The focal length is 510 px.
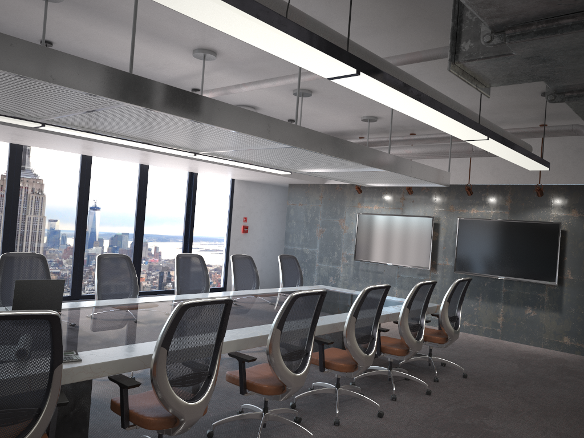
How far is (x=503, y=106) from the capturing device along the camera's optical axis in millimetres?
6587

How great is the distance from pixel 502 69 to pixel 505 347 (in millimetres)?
5726

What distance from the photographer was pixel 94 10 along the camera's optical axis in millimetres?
4412

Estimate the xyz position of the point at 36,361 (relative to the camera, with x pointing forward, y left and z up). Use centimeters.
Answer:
(233, 118, -65)

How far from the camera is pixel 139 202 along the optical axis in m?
9.60

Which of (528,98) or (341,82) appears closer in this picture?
(341,82)

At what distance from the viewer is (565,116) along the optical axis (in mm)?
6850

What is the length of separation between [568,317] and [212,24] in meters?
7.43

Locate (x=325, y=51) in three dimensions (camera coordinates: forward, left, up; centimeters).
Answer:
(252, -17, 83)

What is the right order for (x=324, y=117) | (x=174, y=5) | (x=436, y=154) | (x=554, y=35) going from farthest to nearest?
(x=324, y=117), (x=436, y=154), (x=554, y=35), (x=174, y=5)

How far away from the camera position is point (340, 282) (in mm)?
10350

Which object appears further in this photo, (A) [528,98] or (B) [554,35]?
(A) [528,98]

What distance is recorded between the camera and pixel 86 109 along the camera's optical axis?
3.51 meters

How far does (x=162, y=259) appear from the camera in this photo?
10065mm

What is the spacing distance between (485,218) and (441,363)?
3.19 m

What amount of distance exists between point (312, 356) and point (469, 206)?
531 centimetres

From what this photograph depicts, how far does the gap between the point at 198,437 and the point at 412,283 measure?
6.31 metres

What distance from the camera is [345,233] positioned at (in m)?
10.3

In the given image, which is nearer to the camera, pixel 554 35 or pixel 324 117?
pixel 554 35

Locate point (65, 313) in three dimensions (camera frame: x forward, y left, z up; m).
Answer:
(4.15, 1.86, -0.78)

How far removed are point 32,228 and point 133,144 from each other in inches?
127

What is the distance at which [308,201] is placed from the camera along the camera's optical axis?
1101 cm

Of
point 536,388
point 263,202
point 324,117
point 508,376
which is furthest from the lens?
point 263,202
